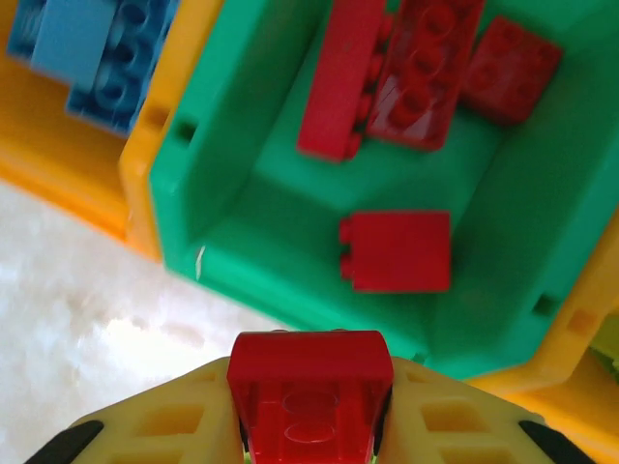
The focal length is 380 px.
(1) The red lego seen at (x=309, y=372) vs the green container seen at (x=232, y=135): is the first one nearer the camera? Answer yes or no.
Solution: yes
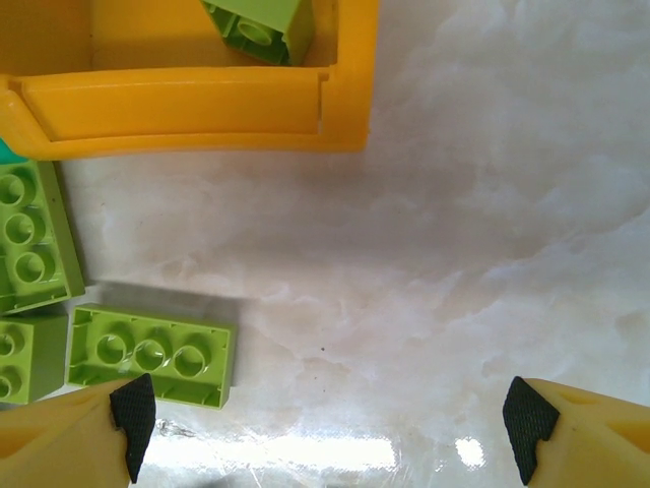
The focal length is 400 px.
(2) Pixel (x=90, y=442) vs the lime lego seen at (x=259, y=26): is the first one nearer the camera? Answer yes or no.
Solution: yes
